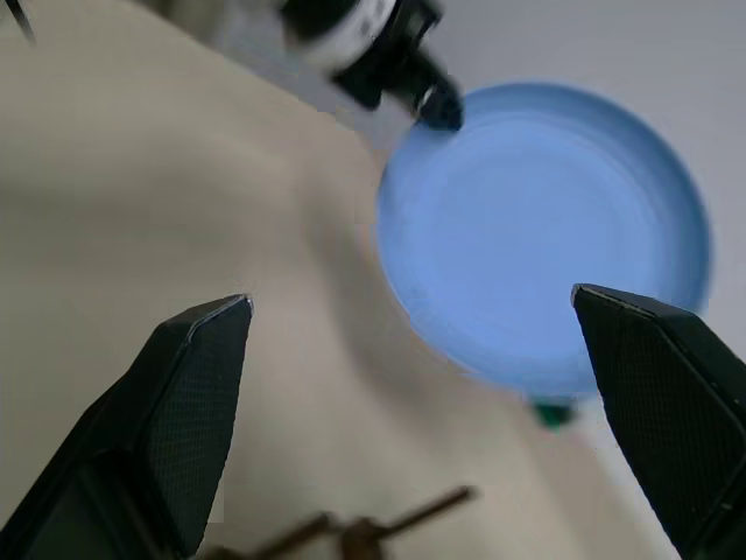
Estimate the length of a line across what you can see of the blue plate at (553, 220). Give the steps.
Physical span: about 20.1 cm
Edges: (414, 329), (659, 138)
Span in pixels = sqrt((659 - 414)^2 + (329 - 138)^2) = 311 px
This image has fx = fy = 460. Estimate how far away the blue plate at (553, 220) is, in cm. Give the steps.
Distance = focal length * physical span / span in pixels = 460 * 20.1 / 311 = 29.7 cm
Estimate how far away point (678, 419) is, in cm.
6.7
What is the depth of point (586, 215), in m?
0.305
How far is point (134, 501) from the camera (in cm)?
6.0
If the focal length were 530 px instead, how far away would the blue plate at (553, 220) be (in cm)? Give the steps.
Distance = focal length * physical span / span in pixels = 530 * 20.1 / 311 = 34.3 cm
